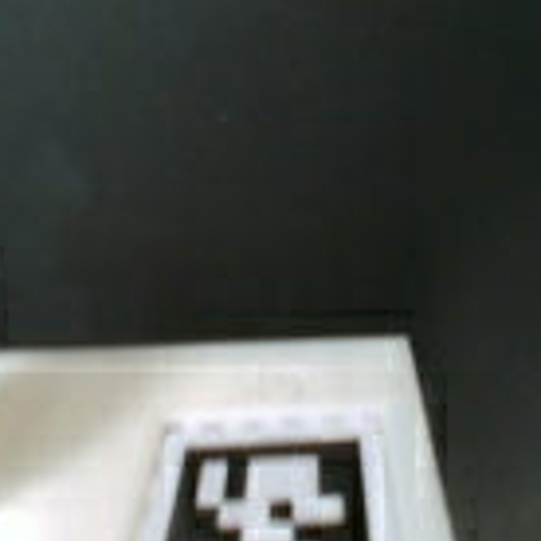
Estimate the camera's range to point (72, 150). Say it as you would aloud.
one hundred four millimetres
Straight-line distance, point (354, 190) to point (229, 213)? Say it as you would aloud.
twenty-one millimetres
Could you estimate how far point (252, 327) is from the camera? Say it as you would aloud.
one hundred five millimetres
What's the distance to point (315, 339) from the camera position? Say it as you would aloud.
one hundred four millimetres
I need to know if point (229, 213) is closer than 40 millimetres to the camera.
no
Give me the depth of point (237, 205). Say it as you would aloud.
one hundred three millimetres
